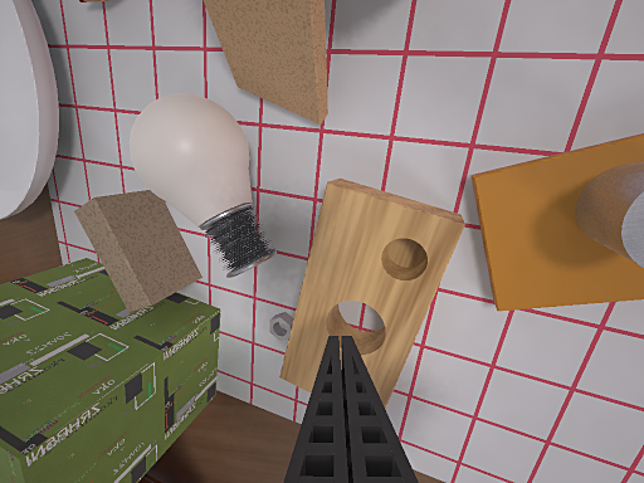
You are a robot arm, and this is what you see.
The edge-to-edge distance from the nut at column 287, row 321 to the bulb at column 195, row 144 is 3.5 cm.
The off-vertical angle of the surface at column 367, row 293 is 90°.
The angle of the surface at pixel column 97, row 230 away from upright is 90°.
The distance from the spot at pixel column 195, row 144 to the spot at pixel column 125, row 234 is 7.1 cm.
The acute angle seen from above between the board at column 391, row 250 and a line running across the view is 76°.
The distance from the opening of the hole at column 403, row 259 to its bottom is 1.5 cm.
